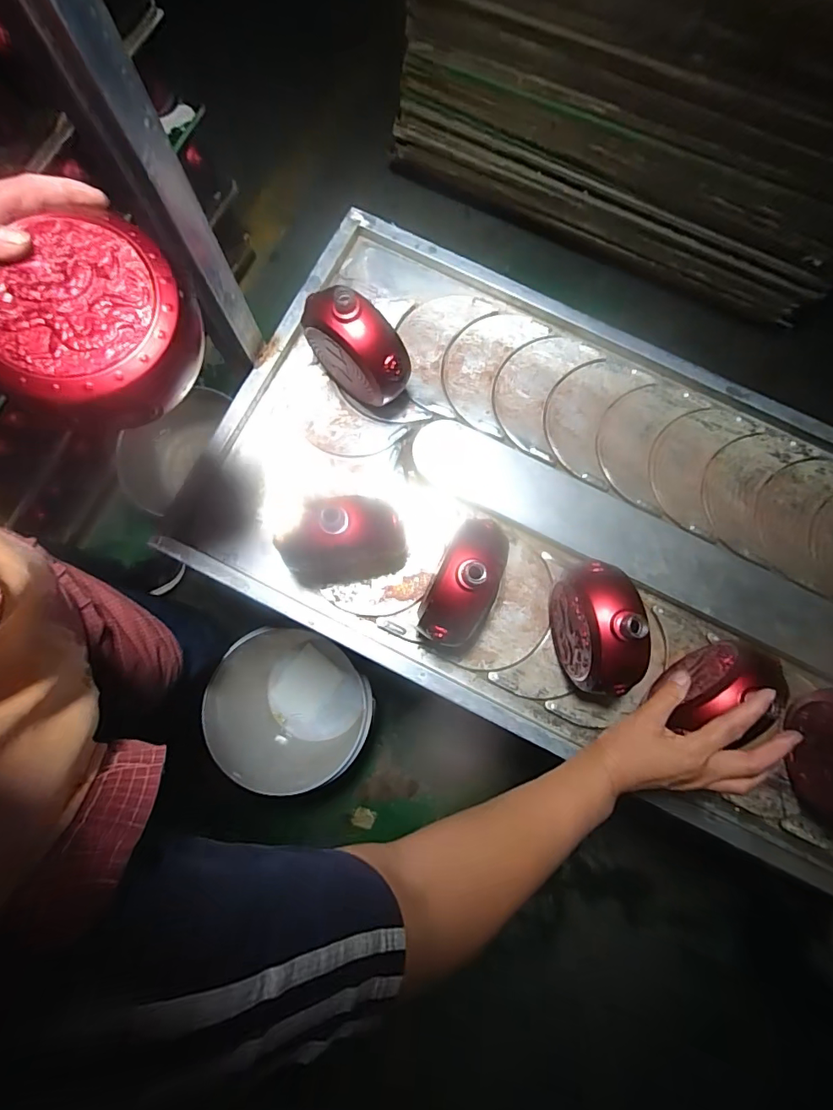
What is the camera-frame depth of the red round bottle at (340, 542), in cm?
52.1
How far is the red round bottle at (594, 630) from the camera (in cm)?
51.6
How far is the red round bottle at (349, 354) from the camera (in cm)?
57.1
